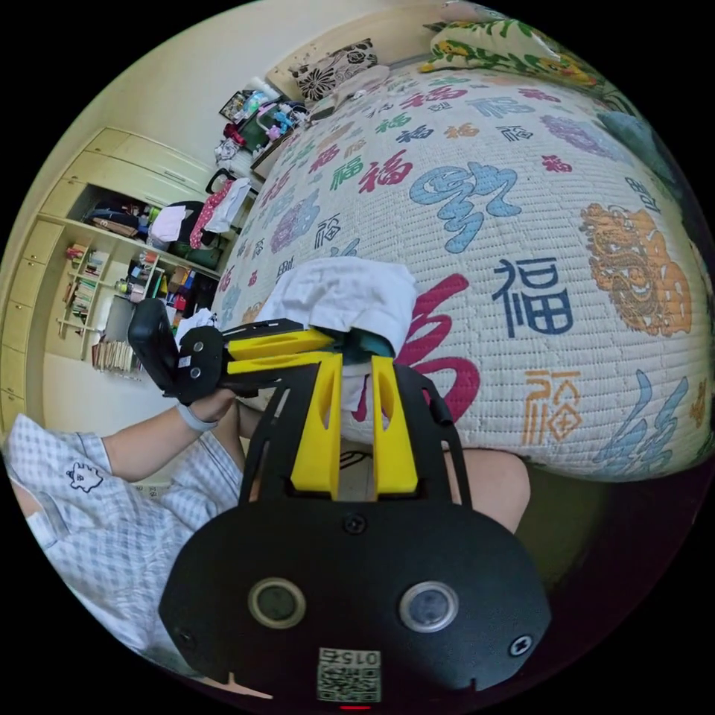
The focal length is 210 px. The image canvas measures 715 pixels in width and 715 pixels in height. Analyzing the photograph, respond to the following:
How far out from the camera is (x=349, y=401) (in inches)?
9.45

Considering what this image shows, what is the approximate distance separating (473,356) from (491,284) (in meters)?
0.08

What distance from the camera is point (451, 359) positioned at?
185 mm

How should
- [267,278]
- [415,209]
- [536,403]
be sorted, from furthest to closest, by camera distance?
[267,278], [415,209], [536,403]

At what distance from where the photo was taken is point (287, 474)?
0.199ft

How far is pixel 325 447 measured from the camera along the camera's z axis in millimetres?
70

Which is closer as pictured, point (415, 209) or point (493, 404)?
point (493, 404)

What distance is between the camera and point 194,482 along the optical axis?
0.956 feet

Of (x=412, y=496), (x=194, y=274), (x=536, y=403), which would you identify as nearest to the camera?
(x=412, y=496)

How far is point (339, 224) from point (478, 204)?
9.07 inches

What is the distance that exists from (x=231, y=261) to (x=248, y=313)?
0.43 m

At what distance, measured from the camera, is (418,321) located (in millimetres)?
214

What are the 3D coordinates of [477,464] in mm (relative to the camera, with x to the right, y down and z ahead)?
(100, 84, 147)

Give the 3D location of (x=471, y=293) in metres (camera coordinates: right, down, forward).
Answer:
(0.114, -0.071, 0.187)

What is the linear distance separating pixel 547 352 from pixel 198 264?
2721mm

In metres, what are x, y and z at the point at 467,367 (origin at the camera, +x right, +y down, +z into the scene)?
(0.098, 0.004, 0.175)

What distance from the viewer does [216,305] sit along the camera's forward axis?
2.158 ft

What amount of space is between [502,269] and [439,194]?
145 mm

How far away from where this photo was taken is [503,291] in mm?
168

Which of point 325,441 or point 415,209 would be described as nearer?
point 325,441

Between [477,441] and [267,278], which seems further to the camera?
[267,278]

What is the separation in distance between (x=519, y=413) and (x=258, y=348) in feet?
0.77

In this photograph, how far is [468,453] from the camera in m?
0.16
